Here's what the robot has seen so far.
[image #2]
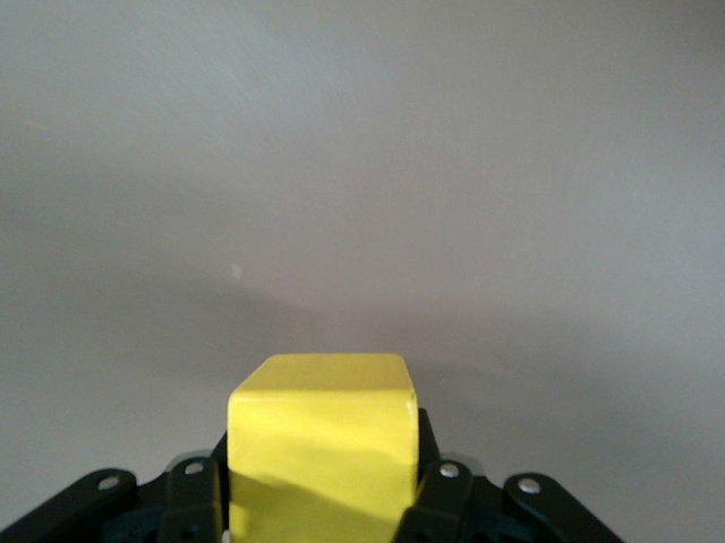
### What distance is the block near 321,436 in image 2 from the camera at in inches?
4.4

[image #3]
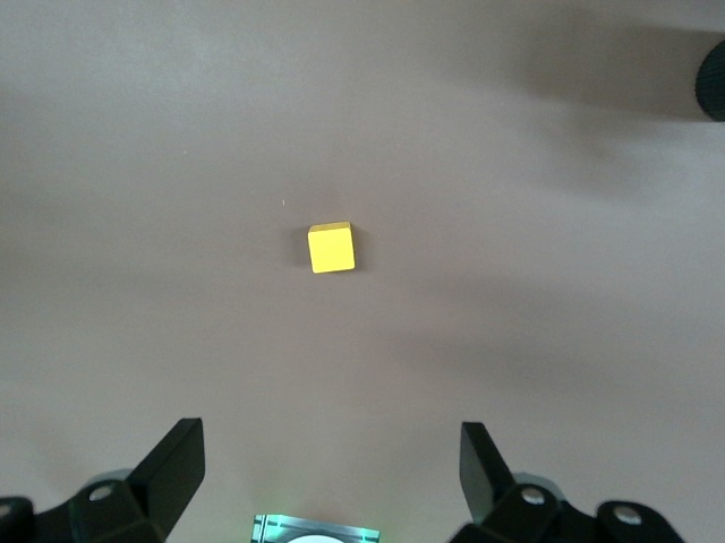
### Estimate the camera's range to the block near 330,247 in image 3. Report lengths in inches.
20.0

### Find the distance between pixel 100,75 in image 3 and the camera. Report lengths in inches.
19.8

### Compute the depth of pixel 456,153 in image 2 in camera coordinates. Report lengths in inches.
8.5

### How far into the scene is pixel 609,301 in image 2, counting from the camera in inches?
8.8

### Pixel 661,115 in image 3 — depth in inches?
20.3

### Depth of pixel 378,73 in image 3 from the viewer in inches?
19.8

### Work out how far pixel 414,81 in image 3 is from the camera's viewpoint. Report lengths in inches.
19.9

